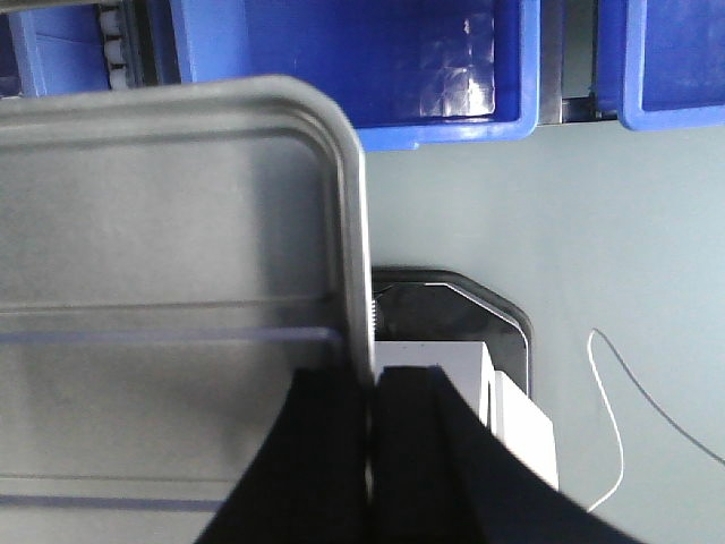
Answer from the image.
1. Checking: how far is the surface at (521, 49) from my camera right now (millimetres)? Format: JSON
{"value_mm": 498}
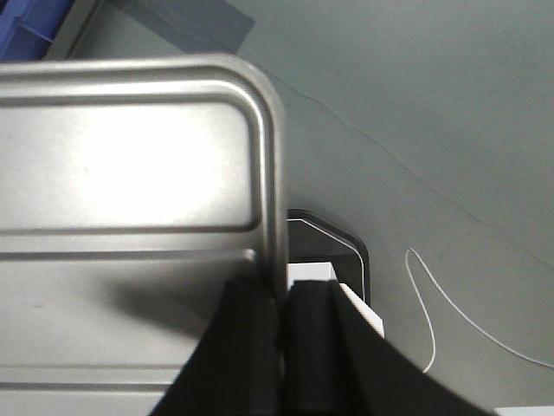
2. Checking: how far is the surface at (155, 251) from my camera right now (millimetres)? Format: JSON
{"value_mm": 114}
